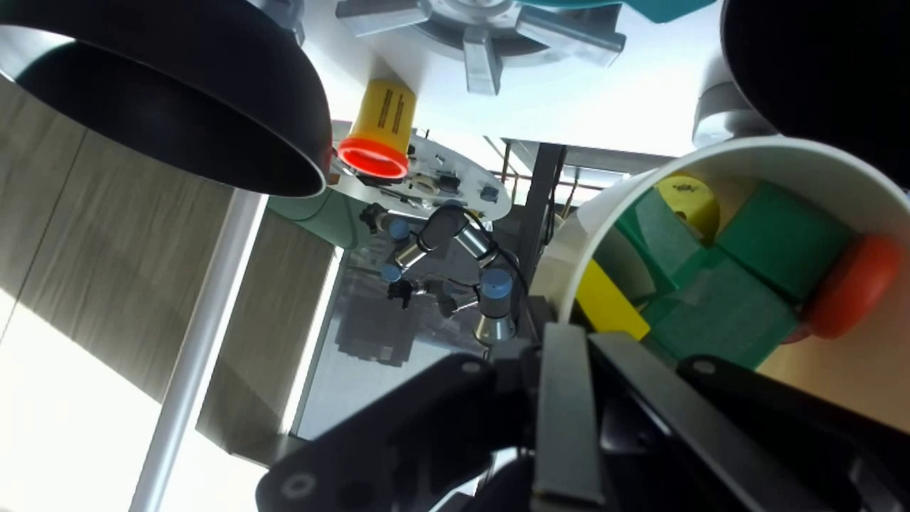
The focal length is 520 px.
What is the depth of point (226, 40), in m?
0.236
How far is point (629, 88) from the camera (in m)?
0.299
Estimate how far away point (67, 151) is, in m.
1.928
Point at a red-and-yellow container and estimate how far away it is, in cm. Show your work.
Location: (374, 146)
Edge pixels: (370, 174), (382, 79)
Size in pixels = √((382 − 370)² + (174 − 79)²) = 96 px
True size ≈ 6.9 cm
Depth = focal length × true size ÷ size in pixels = 520 × 6.9 ÷ 96 = 37.4 cm
